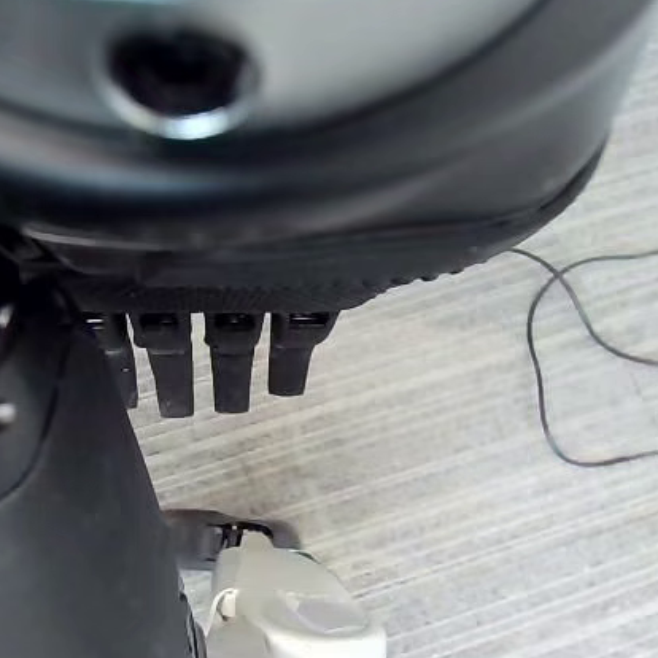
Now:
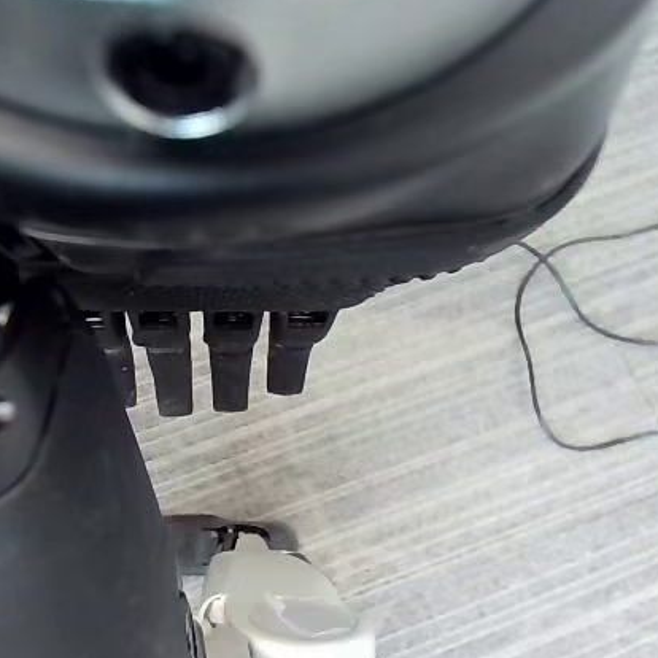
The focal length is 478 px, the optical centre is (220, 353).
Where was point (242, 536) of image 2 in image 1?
[246, 533]
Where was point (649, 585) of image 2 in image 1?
[645, 603]
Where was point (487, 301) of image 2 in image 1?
[499, 313]
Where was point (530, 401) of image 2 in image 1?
[537, 415]
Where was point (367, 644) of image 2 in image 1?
[379, 643]
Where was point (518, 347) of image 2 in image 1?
[529, 360]
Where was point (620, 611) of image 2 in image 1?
[616, 626]
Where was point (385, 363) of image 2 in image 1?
[395, 369]
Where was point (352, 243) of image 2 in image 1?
on the gripper
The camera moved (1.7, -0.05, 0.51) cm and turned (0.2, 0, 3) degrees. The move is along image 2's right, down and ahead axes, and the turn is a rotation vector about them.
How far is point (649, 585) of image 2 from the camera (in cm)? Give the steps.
In image 1: (645, 603)
Lens distortion: small
Without the rotation = (645, 603) rotated by (-0.2, 0, -3) degrees = (658, 582)
Disparity in x = 658 - 649 = 9 px, too small to triangulate
Depth ≈ 58.2 cm
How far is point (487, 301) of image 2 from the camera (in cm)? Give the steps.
In image 1: (499, 313)
Lens distortion: small
Without the rotation = (499, 313) rotated by (-0.2, 0, -3) degrees = (496, 300)
Disparity in x = 496 - 487 = 9 px, too small to triangulate
Depth ≈ 67.2 cm
